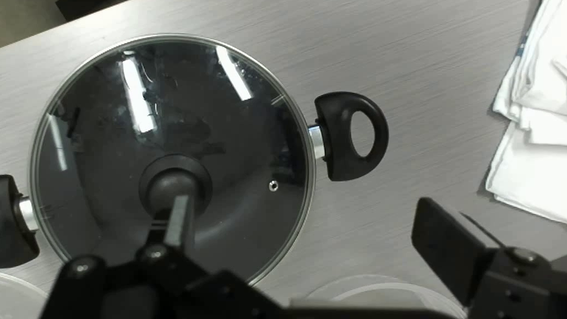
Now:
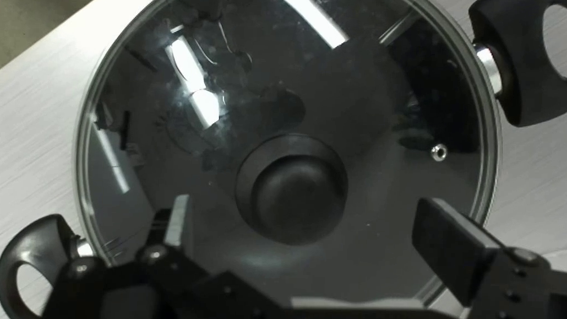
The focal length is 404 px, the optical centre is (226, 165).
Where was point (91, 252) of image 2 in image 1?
[31, 210]
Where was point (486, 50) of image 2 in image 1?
[317, 129]
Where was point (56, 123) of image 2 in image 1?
[20, 106]
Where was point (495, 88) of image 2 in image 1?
[318, 153]
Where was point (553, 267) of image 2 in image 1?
[364, 285]
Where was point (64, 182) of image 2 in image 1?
[16, 152]
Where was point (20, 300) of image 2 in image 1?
out of view
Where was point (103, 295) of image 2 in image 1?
on the gripper
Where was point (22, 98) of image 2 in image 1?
out of view
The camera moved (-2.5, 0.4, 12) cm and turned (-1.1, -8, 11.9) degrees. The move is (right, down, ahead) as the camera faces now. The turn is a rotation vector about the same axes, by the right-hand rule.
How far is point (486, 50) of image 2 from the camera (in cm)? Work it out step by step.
Same point in image 1: (317, 129)
Lens distortion: small
With the camera's turn undone = (317, 129) rotated by (1.1, 8, -11.9) degrees = (368, 95)
Shift in x = 368 - 486 = -118 px
Pixels from centre = 368 - 226 = 142 px
Depth = (focal length * move right - pixels from centre * move ahead) / shift = (404 * (-2.5) - 142 * 12) / (-118) = (-1010 - 1704) / (-118) = -2714 / (-118) = 23.0 cm
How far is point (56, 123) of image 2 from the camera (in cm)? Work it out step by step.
Same point in image 1: (20, 106)
Lens distortion: small
With the camera's turn undone = (20, 106) rotated by (1.1, 8, -11.9) degrees = (78, 138)
Shift in x = 78 - 56 = 22 px
Pixels from centre = 78 - 226 = -148 px
Depth = (focal length * move right - pixels from centre * move ahead) / shift = (404 * (-2.5) - (-148) * 12) / 22 = (-1010 - (-1776)) / 22 = 766 / 22 = 34.8 cm
